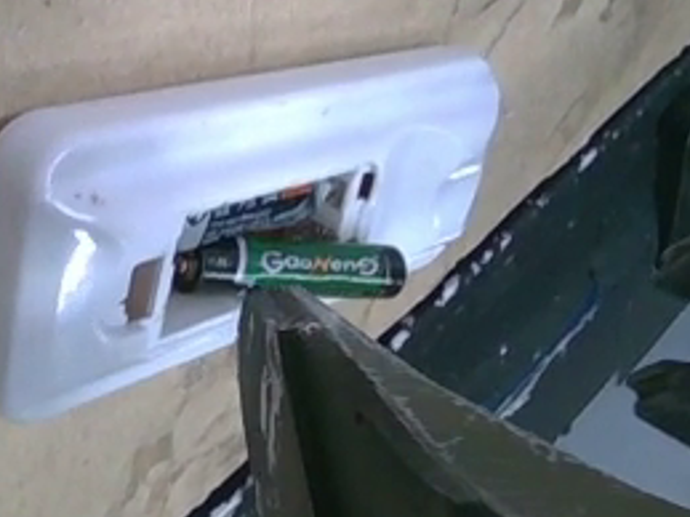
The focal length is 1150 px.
Of the surface at x=131, y=414 and the surface at x=251, y=163, nearest the camera position is the surface at x=251, y=163.
Of the surface at x=595, y=203 and the surface at x=158, y=395, the shallower in depth is the surface at x=158, y=395.
Given the surface at x=198, y=473 and the surface at x=550, y=425, the farther one from the lens is the surface at x=550, y=425.
The surface at x=291, y=73 has a depth from the camera of 20.4 cm.
The distance from the surface at x=198, y=473 to the surface at x=131, y=414 is 3.6 cm.
The direct distance between the surface at x=158, y=395 and the surface at x=291, y=73 works out to 7.0 cm.
